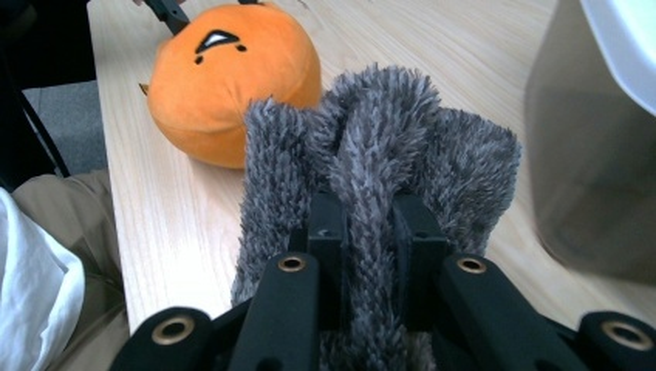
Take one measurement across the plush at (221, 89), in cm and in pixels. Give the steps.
Real span ≈ 12.1 cm
Endpoints: (166, 136), (299, 23)
Apparent span = √((299 − 166)² + (136 − 23)²) = 175 px
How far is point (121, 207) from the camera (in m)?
0.252
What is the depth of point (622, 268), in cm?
19.3
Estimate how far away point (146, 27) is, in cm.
42.9
